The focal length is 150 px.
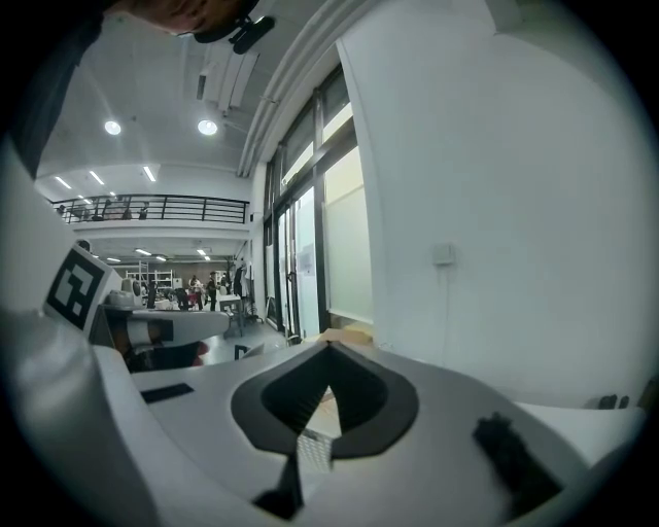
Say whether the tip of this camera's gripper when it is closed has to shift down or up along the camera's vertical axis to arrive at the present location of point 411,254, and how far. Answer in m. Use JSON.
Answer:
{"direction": "up", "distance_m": 0.106}

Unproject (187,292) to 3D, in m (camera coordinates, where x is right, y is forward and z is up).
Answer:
(-4.913, 4.169, -0.905)

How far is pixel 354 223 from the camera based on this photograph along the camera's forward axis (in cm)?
143.1

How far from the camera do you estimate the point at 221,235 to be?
4.05 meters

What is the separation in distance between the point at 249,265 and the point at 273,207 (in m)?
1.58

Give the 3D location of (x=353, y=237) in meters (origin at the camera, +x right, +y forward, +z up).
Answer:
(0.208, 1.448, 0.276)

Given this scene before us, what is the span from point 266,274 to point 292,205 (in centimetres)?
212.9

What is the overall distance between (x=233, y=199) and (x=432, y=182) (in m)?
5.53

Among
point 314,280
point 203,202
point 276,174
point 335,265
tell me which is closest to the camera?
point 335,265

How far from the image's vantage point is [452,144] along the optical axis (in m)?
0.46

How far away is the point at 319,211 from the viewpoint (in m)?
1.82

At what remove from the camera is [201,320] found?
0.406ft

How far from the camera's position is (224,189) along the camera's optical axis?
13.719 ft

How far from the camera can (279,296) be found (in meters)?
3.07

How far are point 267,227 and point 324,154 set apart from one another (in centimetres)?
276.7

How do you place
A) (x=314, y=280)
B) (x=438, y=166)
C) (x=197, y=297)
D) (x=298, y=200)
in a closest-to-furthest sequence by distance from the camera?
(x=438, y=166) < (x=314, y=280) < (x=298, y=200) < (x=197, y=297)

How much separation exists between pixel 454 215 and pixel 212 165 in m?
6.15

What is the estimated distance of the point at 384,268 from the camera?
2.482 ft

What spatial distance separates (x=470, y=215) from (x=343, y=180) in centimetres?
138.2

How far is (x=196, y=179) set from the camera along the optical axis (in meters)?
3.63

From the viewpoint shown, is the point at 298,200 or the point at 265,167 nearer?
the point at 298,200

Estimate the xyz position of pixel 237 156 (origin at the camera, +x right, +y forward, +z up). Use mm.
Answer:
(-3150, 4100, 3662)

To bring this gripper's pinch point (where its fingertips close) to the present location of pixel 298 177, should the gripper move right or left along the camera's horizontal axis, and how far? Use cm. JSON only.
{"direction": "left", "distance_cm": 50.1}

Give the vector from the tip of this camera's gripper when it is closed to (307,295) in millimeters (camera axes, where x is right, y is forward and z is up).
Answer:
(-335, 2046, -364)

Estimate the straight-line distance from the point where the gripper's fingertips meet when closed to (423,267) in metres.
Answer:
0.65

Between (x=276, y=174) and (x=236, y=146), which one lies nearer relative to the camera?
(x=276, y=174)

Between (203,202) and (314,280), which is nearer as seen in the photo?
(314,280)
